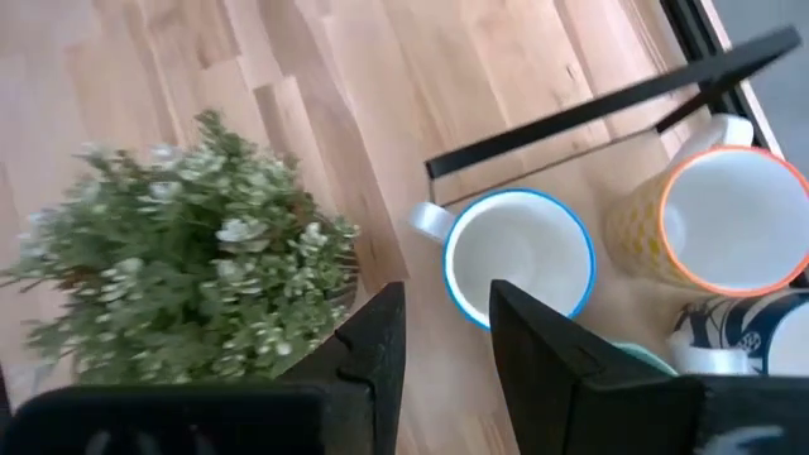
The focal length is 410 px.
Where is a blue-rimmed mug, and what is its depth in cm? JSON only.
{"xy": [521, 258], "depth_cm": 24.9}
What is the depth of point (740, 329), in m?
0.245
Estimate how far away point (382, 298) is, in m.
0.091
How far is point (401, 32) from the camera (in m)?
0.408
